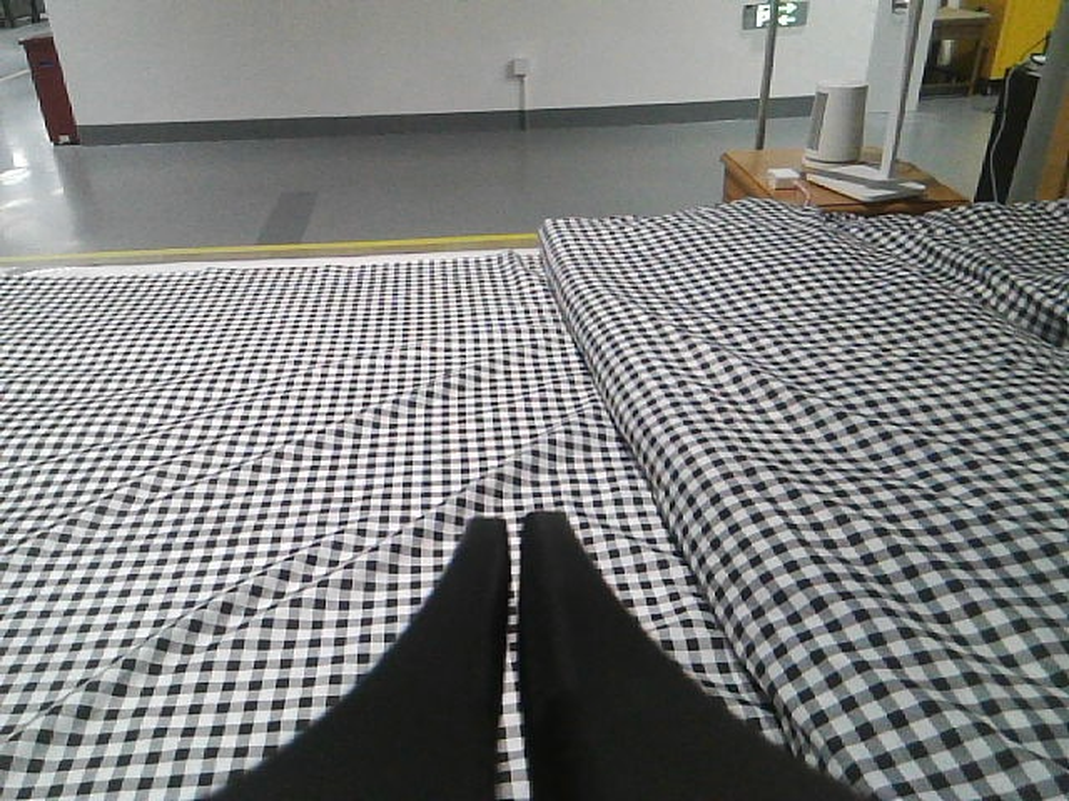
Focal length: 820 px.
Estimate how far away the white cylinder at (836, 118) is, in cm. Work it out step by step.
True size ≈ 17.6 cm
Edge pixels: (832, 161), (840, 82)
Size in the image = √((840 - 832)² + (161 - 82)²) = 79 px
Distance = focal length · true size / size in the image = 820 · 17.6 / 79 = 182.7 cm
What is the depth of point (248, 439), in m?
0.97
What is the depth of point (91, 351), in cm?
119.7
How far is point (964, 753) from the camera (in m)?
0.49
